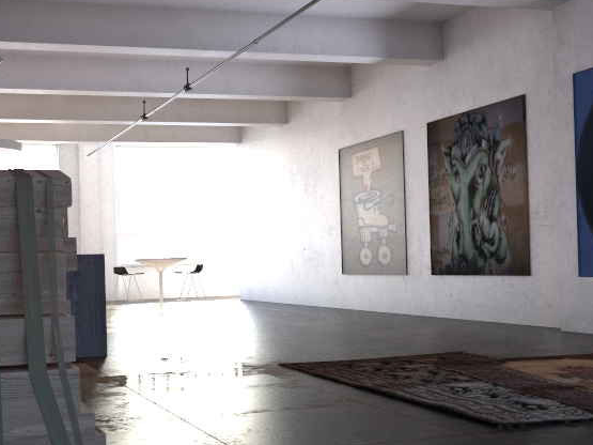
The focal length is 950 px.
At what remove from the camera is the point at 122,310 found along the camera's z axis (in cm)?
1745

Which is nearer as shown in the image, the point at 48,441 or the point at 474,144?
the point at 48,441

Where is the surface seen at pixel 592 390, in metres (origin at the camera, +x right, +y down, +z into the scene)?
(1.71, 0.98, 5.56)

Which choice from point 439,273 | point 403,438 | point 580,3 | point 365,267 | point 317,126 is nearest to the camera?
point 403,438

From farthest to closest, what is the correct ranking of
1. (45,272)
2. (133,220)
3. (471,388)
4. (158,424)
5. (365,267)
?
1. (133,220)
2. (365,267)
3. (471,388)
4. (158,424)
5. (45,272)

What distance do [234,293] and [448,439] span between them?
64.3ft

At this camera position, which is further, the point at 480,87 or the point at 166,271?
the point at 166,271

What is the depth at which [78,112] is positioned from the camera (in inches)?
664

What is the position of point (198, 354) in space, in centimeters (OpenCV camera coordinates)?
(-91, 122, 867)

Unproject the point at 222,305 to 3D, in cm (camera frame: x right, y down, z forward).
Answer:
(-145, 163, 1851)

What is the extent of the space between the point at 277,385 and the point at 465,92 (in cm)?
709

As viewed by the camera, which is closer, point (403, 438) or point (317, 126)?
point (403, 438)

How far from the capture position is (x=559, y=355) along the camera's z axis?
772 cm

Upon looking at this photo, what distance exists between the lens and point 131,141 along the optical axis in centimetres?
2009

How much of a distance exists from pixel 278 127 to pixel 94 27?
787 centimetres

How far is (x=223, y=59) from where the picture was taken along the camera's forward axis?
14.7m

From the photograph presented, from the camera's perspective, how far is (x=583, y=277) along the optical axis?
9.98 m

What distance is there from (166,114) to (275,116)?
2.15 meters

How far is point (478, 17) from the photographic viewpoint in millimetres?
12191

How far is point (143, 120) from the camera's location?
52.2 ft

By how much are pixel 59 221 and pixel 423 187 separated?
33.1 feet

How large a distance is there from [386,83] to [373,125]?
0.73 metres

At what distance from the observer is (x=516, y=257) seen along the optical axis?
451 inches
